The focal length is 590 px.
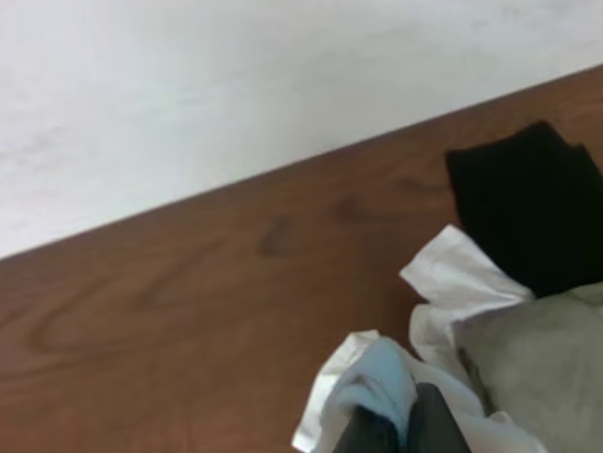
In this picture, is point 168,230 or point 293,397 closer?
point 293,397

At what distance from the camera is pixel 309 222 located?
65.1 cm

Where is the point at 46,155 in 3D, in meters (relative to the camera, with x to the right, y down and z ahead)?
(-0.228, -0.065, 0.583)

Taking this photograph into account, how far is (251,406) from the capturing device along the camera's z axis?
0.57 m

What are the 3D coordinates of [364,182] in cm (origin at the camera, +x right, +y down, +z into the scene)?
(7.3, -4.9, 66.4)

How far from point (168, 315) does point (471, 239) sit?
319mm

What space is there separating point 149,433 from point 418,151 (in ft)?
1.31

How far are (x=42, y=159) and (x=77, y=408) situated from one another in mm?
234

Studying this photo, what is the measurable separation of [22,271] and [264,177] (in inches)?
10.64

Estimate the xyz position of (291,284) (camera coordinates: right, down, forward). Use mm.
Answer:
(-8, 59, 618)

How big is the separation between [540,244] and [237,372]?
0.33m

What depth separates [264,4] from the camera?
1.648 feet

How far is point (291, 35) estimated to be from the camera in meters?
0.54

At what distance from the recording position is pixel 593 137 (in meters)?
0.64

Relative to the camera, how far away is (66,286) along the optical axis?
0.66 meters

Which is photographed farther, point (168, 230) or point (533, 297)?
point (168, 230)

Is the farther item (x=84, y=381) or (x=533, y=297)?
(x=84, y=381)

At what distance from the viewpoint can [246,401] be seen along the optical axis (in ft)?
1.87

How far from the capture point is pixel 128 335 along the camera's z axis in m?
0.62

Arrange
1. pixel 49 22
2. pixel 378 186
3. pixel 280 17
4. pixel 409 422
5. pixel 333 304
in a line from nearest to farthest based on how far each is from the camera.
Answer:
pixel 409 422 → pixel 49 22 → pixel 280 17 → pixel 333 304 → pixel 378 186

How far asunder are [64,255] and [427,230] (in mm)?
390

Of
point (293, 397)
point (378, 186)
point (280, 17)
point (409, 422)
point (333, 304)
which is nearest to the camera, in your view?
point (409, 422)

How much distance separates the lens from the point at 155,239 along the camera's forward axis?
67.3 centimetres
